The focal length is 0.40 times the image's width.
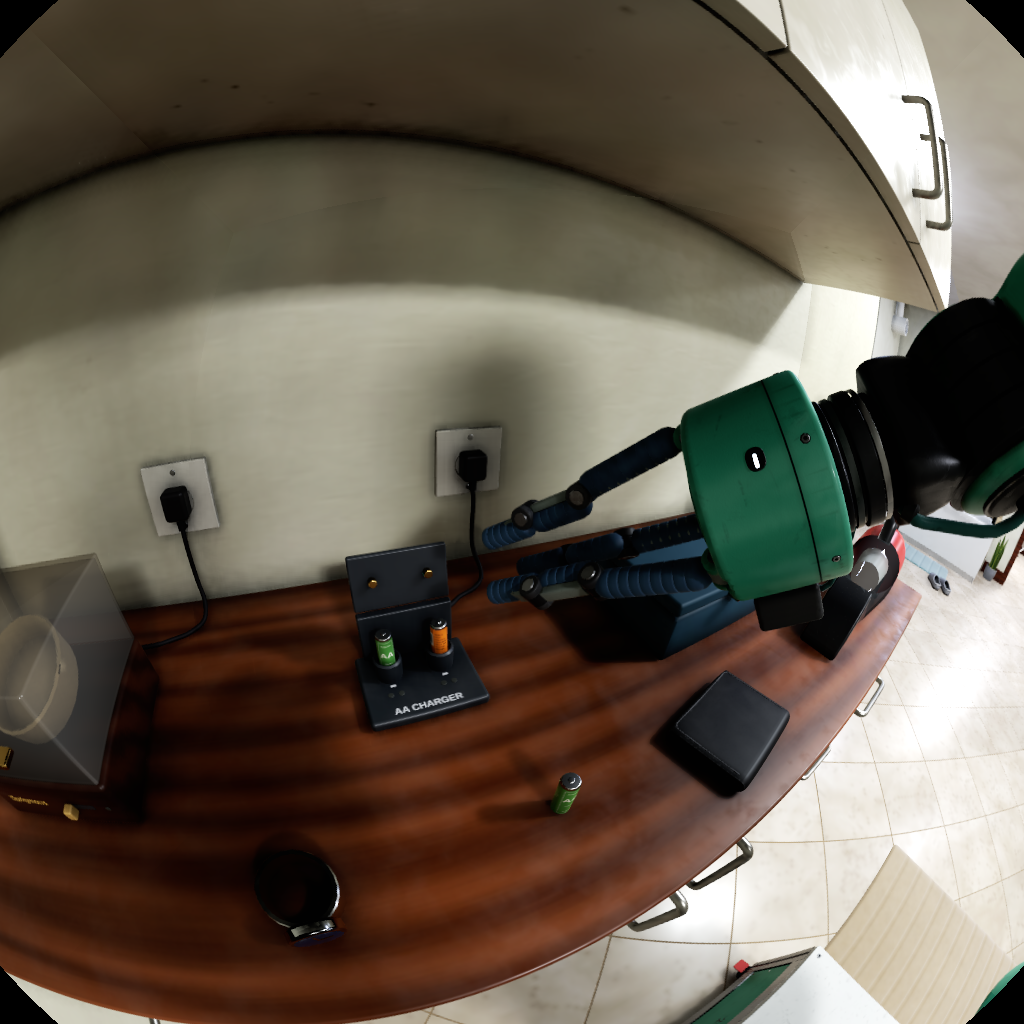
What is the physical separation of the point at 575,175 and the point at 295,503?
52.2cm

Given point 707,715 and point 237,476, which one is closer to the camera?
point 707,715

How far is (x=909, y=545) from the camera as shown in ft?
8.60

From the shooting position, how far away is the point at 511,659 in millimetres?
401

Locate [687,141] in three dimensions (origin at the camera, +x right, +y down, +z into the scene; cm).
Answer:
(16.2, -34.3, 24.7)

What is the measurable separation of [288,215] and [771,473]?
0.45m

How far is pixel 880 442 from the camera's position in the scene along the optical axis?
0.12 meters

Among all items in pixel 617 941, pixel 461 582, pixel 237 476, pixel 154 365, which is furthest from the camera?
pixel 617 941

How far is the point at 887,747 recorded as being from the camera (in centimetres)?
97.6

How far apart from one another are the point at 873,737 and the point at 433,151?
85.05 inches

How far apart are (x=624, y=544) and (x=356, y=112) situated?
1.420ft

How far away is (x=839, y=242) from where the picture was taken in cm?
35.1

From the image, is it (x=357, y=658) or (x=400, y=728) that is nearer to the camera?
(x=400, y=728)

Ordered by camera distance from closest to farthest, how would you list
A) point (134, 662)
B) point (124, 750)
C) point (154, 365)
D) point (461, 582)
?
point (124, 750) < point (134, 662) < point (154, 365) < point (461, 582)

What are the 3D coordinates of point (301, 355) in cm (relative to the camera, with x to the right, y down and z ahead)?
(-21.5, -16.0, 36.4)

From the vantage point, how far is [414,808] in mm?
246

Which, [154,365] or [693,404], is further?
[693,404]

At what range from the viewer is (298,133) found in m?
0.24

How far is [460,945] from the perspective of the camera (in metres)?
0.15

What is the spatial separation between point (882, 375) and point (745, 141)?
285 millimetres

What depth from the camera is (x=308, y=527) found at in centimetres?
44.8

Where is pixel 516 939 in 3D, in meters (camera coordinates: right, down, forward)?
(0.003, 0.270, 0.160)

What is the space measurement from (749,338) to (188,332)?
85.3 cm
